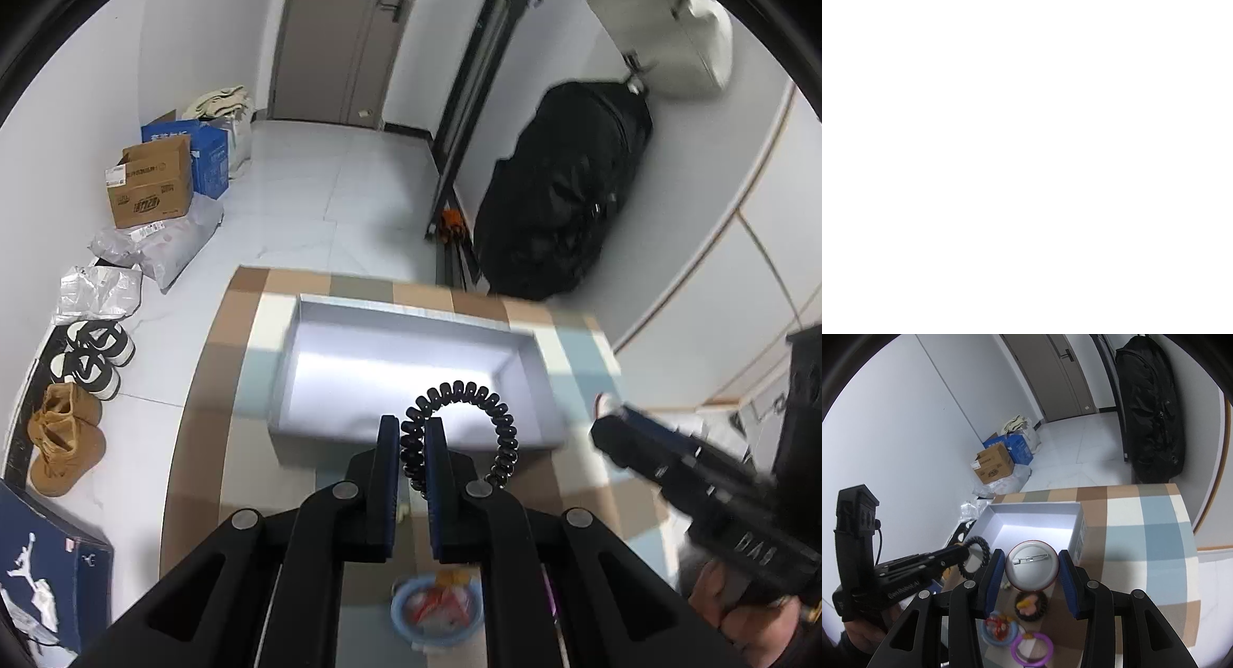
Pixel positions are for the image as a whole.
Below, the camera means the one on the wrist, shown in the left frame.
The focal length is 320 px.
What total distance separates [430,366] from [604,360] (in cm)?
23.0

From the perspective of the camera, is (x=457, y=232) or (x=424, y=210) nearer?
(x=457, y=232)

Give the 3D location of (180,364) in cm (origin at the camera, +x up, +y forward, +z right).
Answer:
(-6.5, 61.8, -53.7)

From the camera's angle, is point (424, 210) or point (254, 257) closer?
point (254, 257)

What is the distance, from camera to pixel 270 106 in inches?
68.68

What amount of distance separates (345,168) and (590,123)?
1.355m

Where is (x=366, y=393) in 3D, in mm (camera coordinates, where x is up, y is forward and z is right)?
(-45, 240, -33)

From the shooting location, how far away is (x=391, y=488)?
80 mm

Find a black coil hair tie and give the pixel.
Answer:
[488, 406]

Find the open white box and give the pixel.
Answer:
[358,432]

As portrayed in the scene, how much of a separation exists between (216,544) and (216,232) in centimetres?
113.9

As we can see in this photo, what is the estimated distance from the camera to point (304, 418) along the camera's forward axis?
214 millimetres

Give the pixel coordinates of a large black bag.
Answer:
(557, 195)

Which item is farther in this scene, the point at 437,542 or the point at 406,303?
the point at 406,303

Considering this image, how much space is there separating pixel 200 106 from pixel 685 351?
168.6cm

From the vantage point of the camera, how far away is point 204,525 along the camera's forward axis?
144 mm

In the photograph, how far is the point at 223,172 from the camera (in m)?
1.011

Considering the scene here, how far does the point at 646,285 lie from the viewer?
0.399 metres

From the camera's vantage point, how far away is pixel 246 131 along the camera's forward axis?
43.35 inches

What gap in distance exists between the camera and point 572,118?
1.227 ft
